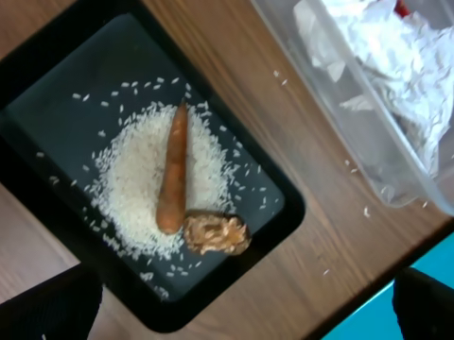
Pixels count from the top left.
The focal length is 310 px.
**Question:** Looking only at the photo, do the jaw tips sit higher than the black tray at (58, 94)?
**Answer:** No

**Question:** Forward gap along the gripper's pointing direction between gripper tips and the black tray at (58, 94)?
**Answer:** About 217 millimetres

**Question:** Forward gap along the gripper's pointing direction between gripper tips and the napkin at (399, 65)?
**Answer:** About 218 millimetres

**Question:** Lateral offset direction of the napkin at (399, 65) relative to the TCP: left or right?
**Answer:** Right

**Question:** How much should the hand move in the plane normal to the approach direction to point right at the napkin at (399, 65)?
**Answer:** Right by 136 millimetres, up by 37 millimetres

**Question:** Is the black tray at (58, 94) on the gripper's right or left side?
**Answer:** Left

